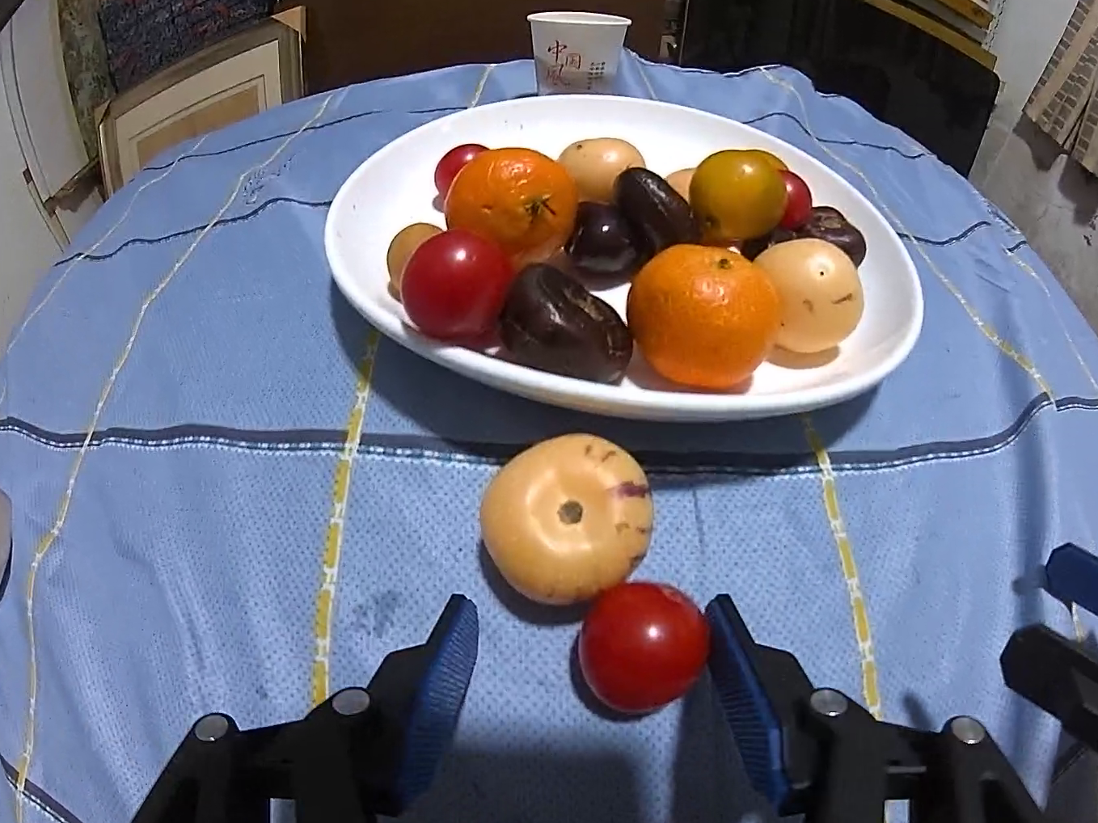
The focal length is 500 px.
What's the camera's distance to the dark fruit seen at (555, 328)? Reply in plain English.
Relative to the camera, the dark fruit seen at (555, 328) sits at a depth of 12.4 cm.
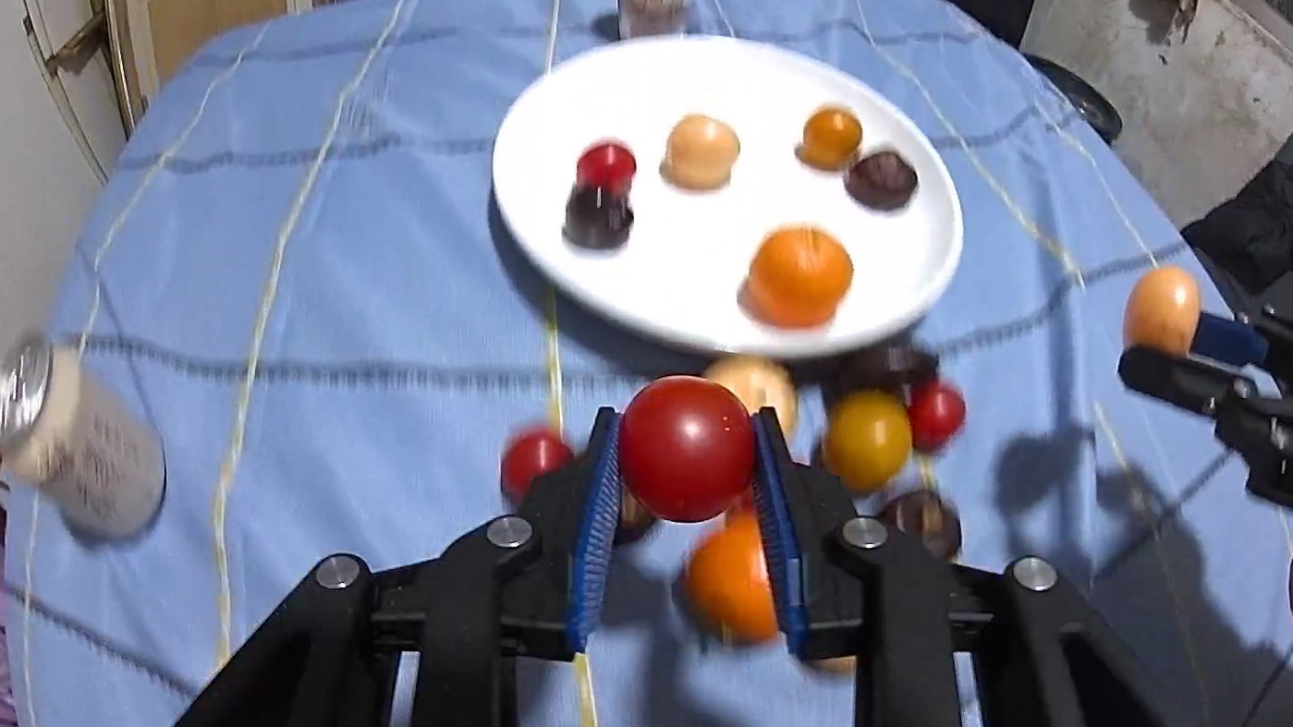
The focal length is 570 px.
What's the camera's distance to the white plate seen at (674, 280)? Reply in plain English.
Relative to the camera, the white plate seen at (674, 280) sits at a depth of 27.2 cm.
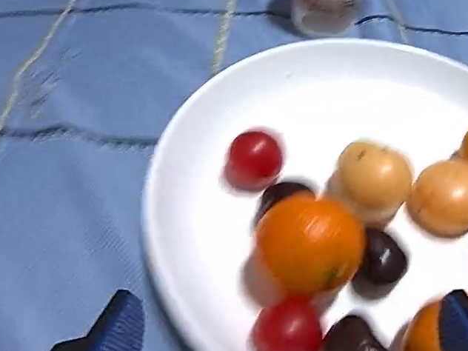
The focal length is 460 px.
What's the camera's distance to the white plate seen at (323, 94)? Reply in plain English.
Relative to the camera, the white plate seen at (323, 94) sits at a depth of 30.0 cm.
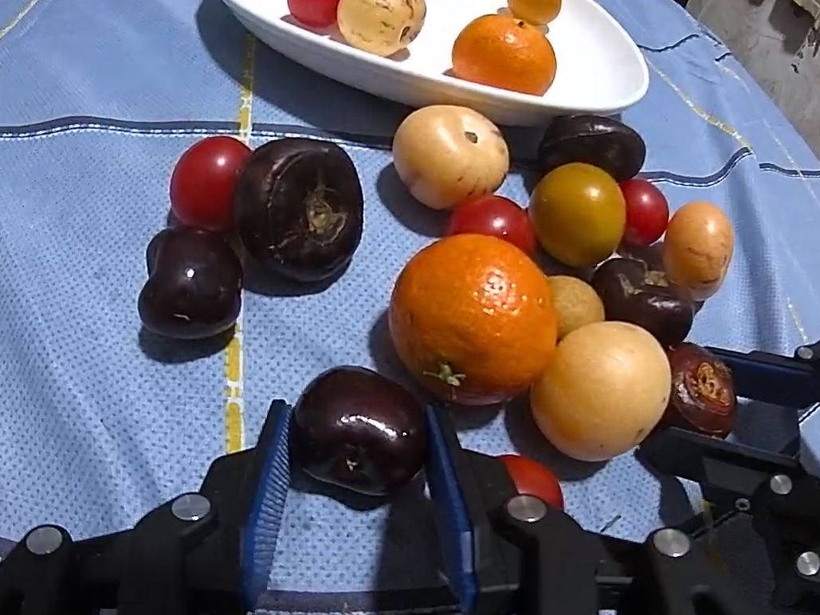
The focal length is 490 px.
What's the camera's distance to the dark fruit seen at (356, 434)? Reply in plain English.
Relative to the camera, the dark fruit seen at (356, 434) sits at a depth of 10.6 cm.
